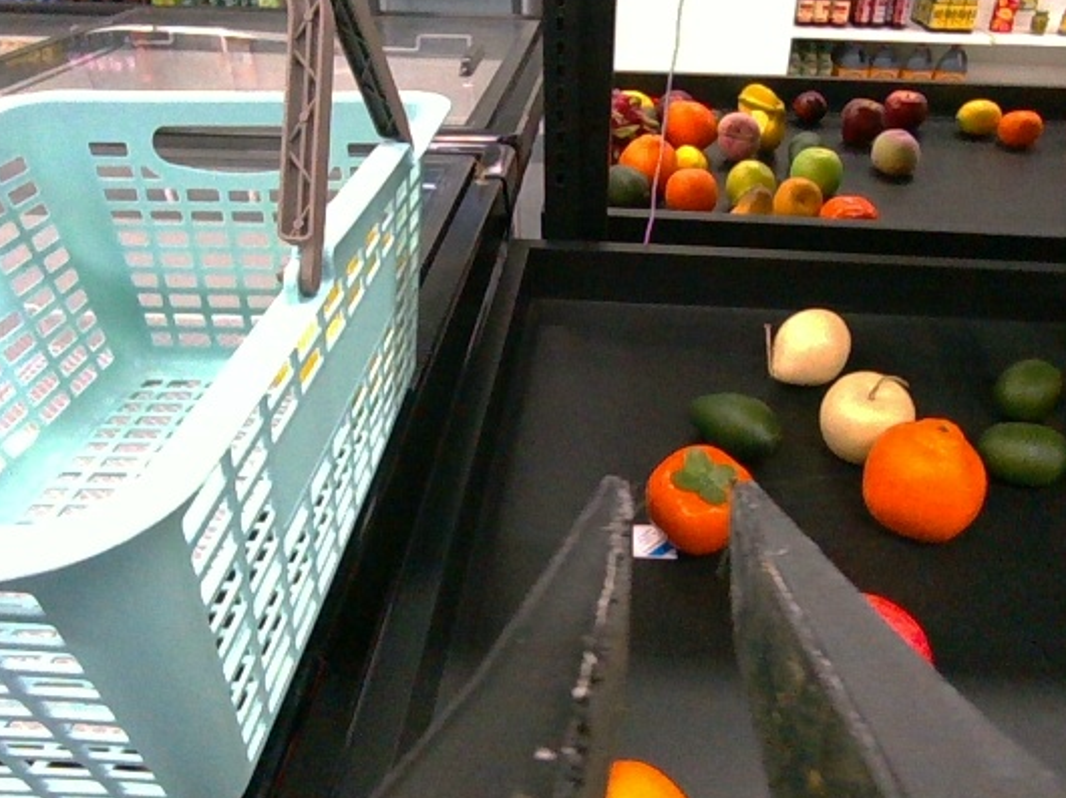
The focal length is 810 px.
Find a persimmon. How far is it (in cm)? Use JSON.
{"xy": [692, 523], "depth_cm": 61.0}
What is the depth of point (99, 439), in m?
0.499
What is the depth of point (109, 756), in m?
0.256
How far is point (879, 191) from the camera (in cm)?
133.5
